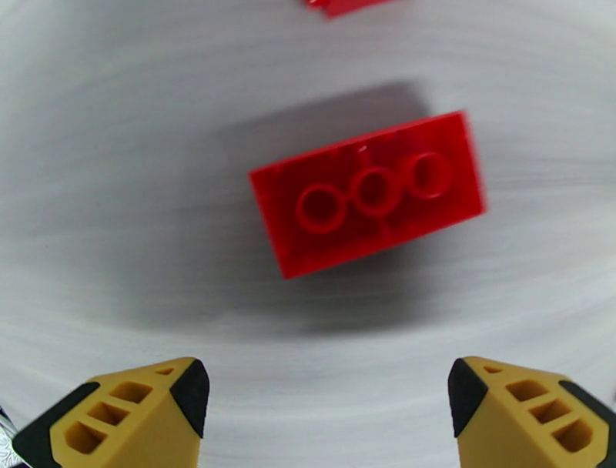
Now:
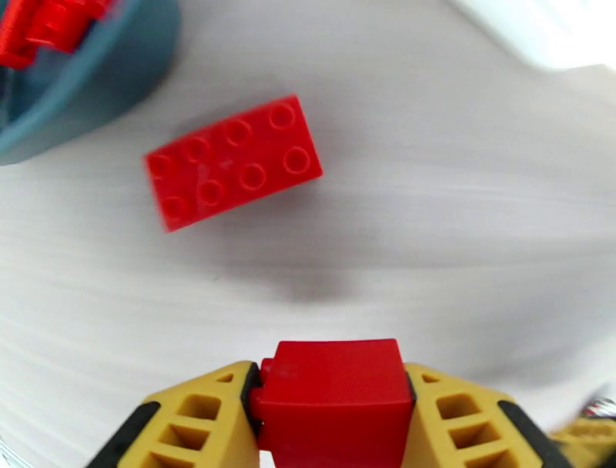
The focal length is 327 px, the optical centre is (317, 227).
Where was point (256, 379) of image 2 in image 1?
on the gripper
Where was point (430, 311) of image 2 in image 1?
[559, 61]
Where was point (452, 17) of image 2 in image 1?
out of view
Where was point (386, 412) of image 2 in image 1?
on the gripper
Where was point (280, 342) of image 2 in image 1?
moved
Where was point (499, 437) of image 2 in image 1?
on the gripper
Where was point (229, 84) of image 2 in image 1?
out of view
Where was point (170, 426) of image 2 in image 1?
on the gripper
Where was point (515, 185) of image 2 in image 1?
out of view
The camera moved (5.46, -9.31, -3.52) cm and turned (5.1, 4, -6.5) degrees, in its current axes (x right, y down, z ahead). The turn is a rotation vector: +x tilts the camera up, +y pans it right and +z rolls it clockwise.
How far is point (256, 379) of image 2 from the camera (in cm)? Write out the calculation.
In image 1: it moves with the camera, so can't triangulate
Estimated depth ~ 7.9 cm
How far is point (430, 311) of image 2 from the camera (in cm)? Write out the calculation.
In image 1: (559, 61)
Lens distortion: too large to triangulate
Estimated depth ~ 14.5 cm
